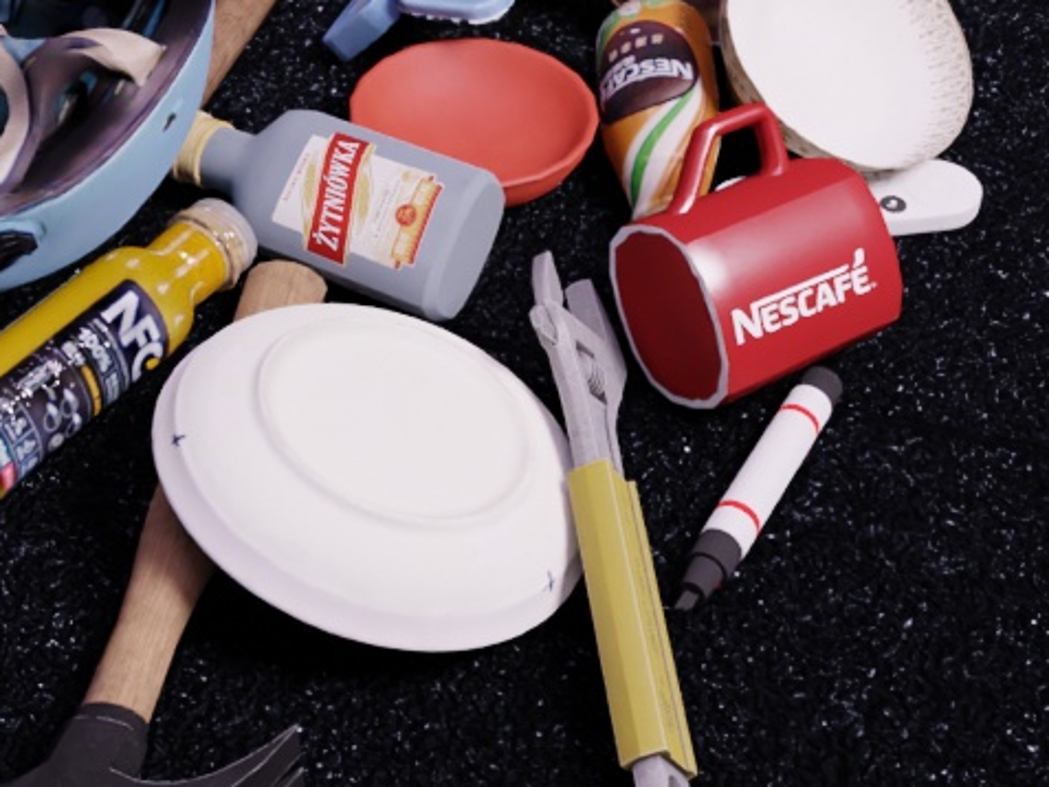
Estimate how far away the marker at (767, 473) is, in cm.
83.1
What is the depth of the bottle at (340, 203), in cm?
93.7
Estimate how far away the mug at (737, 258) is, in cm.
88.0
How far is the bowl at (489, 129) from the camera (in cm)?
100.1
